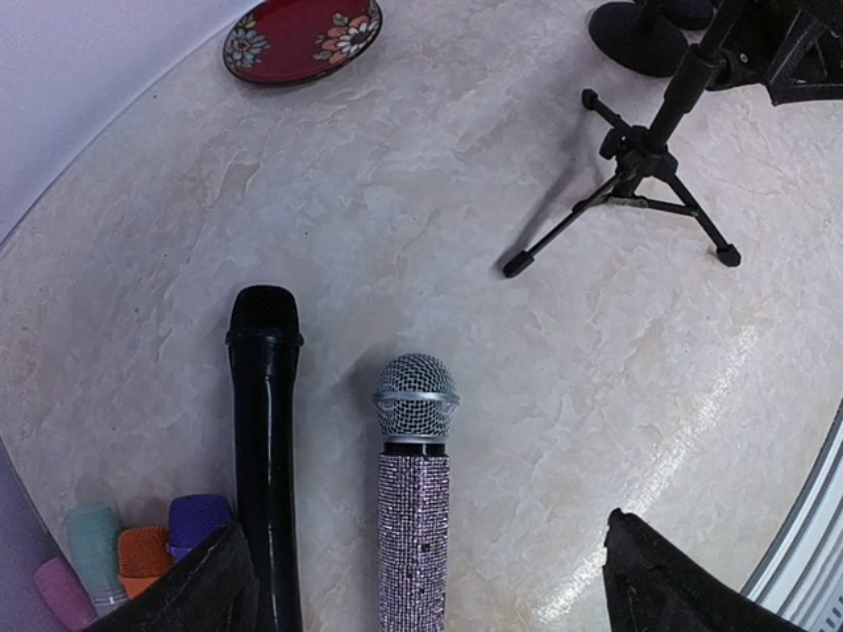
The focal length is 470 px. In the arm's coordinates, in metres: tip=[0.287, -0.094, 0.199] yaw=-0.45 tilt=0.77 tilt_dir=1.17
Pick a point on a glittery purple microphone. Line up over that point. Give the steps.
Glittery purple microphone: pixel (416, 398)
Where the gripper would land: (442, 498)
Gap right in the picture ≈ -0.012 m
Gap up in the picture ≈ 0.054 m
Picture right, in the arm's axes = (cos(yaw), sin(yaw)) = (cos(-0.45), sin(-0.45)) = (0.900, -0.435)
Picture up, in the arm's axes = (-sin(yaw), cos(yaw)) = (0.435, 0.900)
Move = gap right * picture right + gap up * picture up = -0.012 * (0.900, -0.435) + 0.054 * (0.435, 0.900) = (0.013, 0.054) m
New position = tip + move = (0.287, -0.094) + (0.013, 0.054) = (0.300, -0.040) m
Distance to move = sqrt(0.013^2 + 0.054^2) = 0.056 m
Lined up already (within 0.02 m)? 0.056 >= 0.02, so no
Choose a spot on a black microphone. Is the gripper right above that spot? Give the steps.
Black microphone: pixel (265, 341)
Where the gripper would land: (442, 498)
Gap right in the picture ≈ -0.101 m
Gap up in the picture ≈ 0.089 m
Picture right, in the arm's axes = (cos(yaw), sin(yaw)) = (cos(-0.45), sin(-0.45)) = (0.900, -0.435)
Picture up, in the arm's axes = (-sin(yaw), cos(yaw)) = (0.435, 0.900)
Move = gap right * picture right + gap up * picture up = -0.101 * (0.900, -0.435) + 0.089 * (0.435, 0.900) = (-0.052, 0.124) m
New position = tip + move = (0.287, -0.094) + (-0.052, 0.124) = (0.235, 0.030) m
Distance to move = sqrt((-0.052)^2 + 0.124^2) = 0.134 m
Lined up (within 0.02 m)? 0.134 >= 0.02, so no
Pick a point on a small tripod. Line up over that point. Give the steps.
Small tripod: pixel (639, 150)
Where the gripper would land: (442, 498)
Gap right in the picture ≈ 0.138 m
Gap up in the picture ≈ 0.202 m
Picture right, in the arm's axes = (cos(yaw), sin(yaw)) = (cos(-0.45), sin(-0.45)) = (0.900, -0.435)
Picture up, in the arm's axes = (-sin(yaw), cos(yaw)) = (0.435, 0.900)
Move = gap right * picture right + gap up * picture up = 0.138 * (0.900, -0.435) + 0.202 * (0.435, 0.900) = (0.212, 0.122) m
New position = tip + move = (0.287, -0.094) + (0.212, 0.122) = (0.499, 0.028) m
Distance to move = sqrt(0.212^2 + 0.122^2) = 0.245 m
Lined up already (within 0.02 m)? 0.245 >= 0.02, so no
